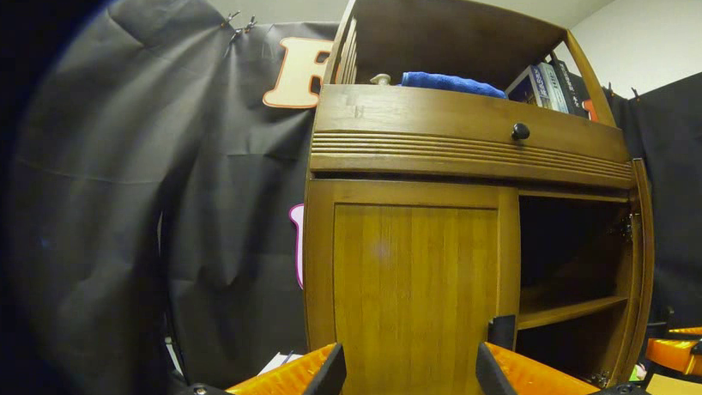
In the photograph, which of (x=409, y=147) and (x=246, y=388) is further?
(x=409, y=147)

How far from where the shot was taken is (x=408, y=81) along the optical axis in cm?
40.2

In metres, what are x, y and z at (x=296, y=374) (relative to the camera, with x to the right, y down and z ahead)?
(-0.033, 0.096, 0.107)

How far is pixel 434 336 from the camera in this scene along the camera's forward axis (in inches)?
11.26

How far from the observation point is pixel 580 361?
352 millimetres

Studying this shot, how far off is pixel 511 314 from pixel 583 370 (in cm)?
40.8

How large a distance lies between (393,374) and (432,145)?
340mm

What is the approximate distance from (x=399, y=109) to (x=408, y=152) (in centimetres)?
7.7

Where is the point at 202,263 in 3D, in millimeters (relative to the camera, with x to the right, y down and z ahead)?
(-398, 177, 623)

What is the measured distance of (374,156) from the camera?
1.091ft

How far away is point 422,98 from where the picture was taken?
36.0 centimetres

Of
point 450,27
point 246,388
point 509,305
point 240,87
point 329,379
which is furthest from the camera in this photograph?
point 240,87

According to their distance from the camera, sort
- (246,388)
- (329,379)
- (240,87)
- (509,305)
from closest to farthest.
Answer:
(246,388) < (329,379) < (509,305) < (240,87)

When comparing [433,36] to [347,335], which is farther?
[433,36]

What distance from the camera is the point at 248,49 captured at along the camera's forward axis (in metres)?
0.840

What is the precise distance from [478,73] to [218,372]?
4.162 feet

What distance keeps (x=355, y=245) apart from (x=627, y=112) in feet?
5.035

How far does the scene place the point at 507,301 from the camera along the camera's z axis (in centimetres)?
28.6

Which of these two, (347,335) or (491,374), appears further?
(347,335)

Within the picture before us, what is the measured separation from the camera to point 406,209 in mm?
320

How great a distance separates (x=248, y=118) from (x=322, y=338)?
0.749m

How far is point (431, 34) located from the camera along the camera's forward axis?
0.622 m

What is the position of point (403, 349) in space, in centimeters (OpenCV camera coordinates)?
(5.6, 21.0, 28.5)
